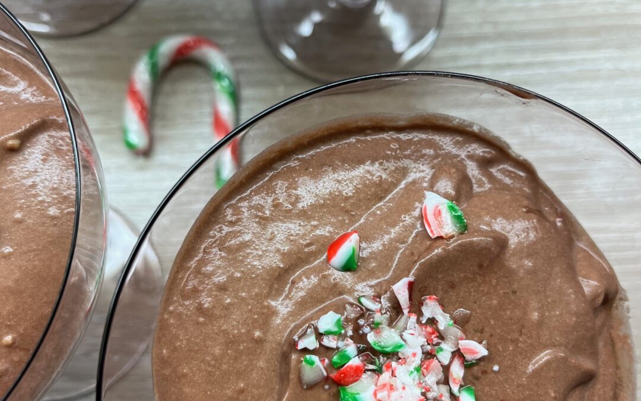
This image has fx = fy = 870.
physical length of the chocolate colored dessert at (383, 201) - 80 millimeters
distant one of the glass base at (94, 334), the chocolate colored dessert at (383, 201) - the glass base
